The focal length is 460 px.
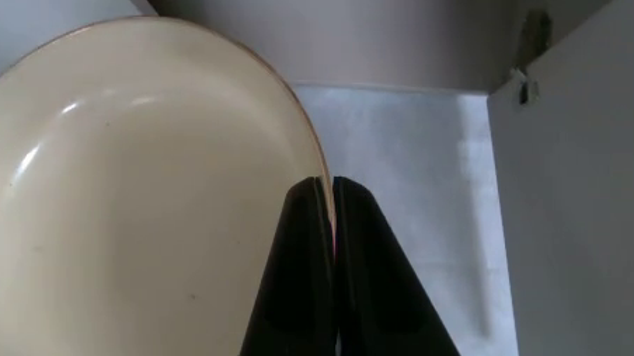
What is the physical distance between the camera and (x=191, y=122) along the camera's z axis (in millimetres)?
183

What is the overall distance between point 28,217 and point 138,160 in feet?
0.168

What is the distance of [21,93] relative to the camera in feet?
0.591

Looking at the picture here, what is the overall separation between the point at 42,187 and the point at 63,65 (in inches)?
2.01

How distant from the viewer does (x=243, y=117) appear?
17.7 centimetres

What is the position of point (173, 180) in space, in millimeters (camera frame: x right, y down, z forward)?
(-58, 1, 182)

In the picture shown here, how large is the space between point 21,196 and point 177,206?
6.7cm

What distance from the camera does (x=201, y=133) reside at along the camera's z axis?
182 mm

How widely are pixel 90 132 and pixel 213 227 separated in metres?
0.068

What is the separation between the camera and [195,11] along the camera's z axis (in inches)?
19.46

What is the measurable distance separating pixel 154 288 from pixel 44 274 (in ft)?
0.150

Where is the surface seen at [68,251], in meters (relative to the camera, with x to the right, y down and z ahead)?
(-0.101, 0.030, 0.180)

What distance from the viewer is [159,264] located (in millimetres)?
177

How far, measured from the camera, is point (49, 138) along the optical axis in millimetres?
189

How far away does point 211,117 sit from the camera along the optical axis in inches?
7.14

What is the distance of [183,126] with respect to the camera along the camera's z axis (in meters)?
0.184

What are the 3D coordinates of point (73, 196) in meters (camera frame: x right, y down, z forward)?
(-0.102, 0.008, 0.185)
